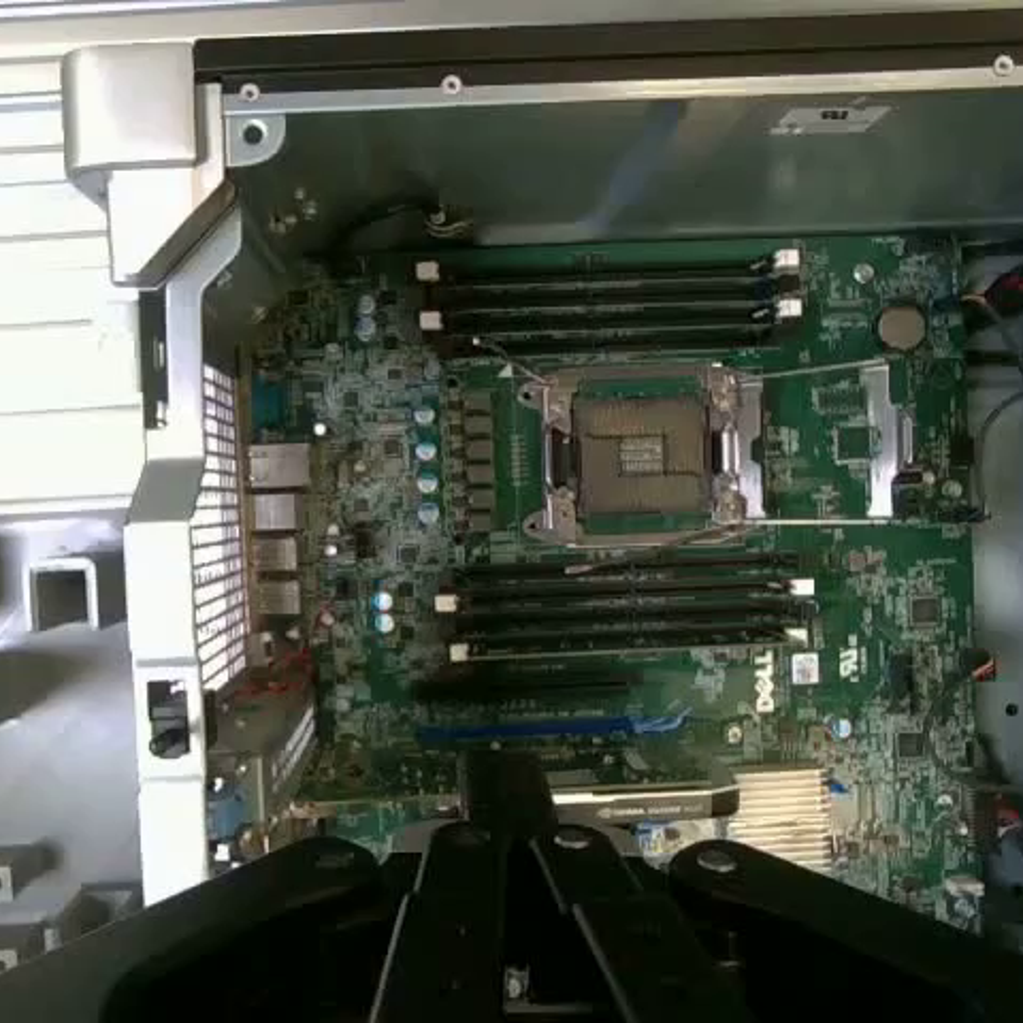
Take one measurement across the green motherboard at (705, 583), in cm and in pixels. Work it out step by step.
True size ≈ 29.0 cm
Opposite edges: (299, 588), (970, 580)
Apparent size = √((970 - 299)² + (588 - 580)²) = 671 px
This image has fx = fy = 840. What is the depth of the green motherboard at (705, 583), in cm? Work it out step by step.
Distance from the camera = focal length × true size / apparent size = 840 × 29.0 / 671 = 36.3 cm
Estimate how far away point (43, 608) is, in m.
0.340
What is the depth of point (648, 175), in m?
0.291
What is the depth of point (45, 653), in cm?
37.3
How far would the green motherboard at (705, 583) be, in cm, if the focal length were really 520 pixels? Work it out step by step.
Distance from the camera = focal length × true size / apparent size = 520 × 29.0 / 671 = 22.5 cm
